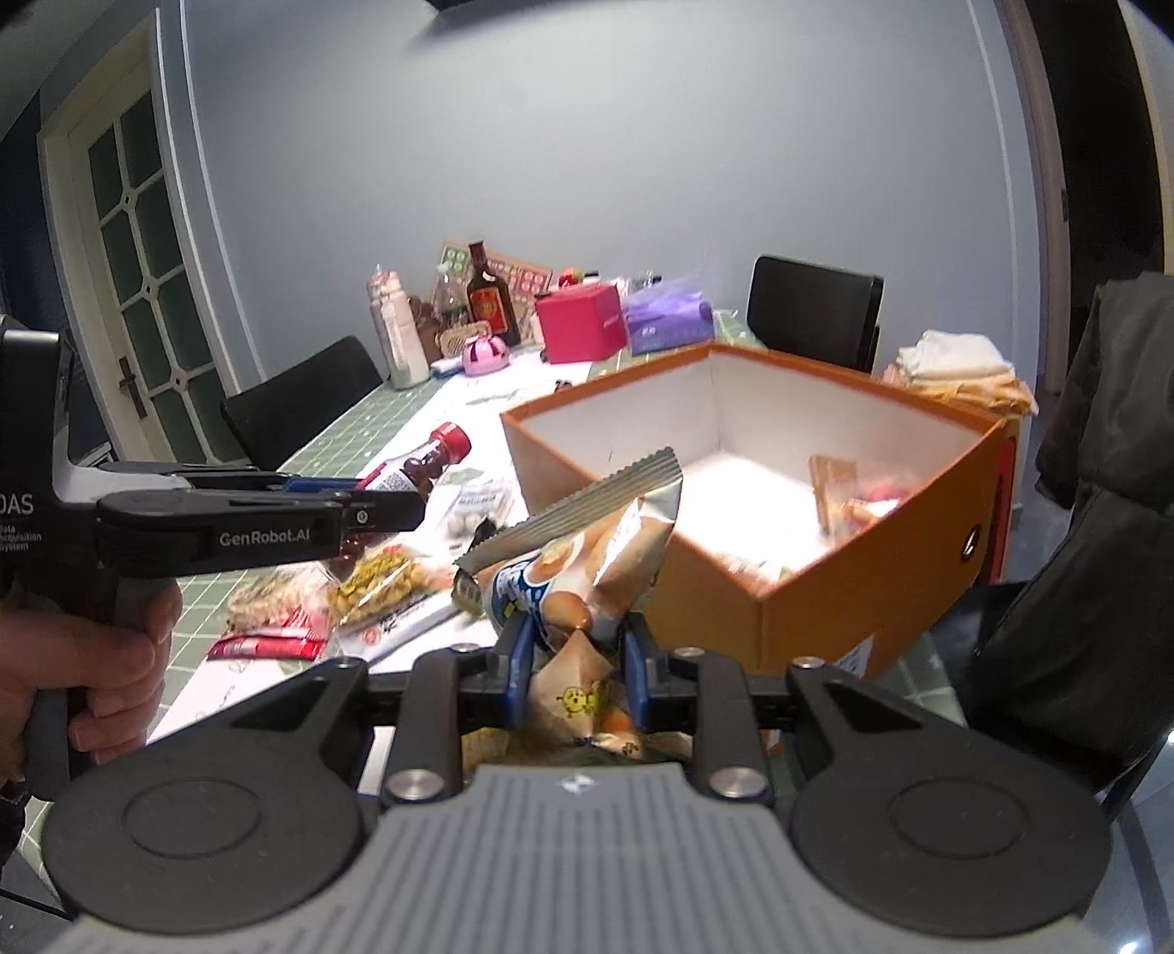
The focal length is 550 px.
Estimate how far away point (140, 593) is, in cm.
14.9
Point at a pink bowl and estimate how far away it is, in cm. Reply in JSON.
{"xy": [483, 356], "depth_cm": 99.9}
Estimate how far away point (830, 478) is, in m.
0.339
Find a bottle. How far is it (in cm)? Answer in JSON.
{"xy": [450, 296], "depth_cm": 118.8}
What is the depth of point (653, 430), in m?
0.493
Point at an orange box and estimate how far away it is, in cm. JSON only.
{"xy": [743, 419], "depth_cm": 48.6}
